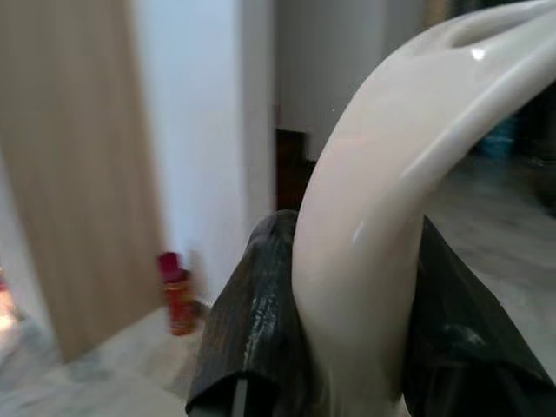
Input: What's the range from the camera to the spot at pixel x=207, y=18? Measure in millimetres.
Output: 933
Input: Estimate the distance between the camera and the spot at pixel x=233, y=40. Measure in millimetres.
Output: 910
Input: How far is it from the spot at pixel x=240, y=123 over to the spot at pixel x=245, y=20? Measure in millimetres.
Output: 265
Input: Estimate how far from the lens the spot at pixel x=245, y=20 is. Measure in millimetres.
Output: 911
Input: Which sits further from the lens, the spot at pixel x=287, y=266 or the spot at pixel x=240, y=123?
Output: spot at pixel x=240, y=123
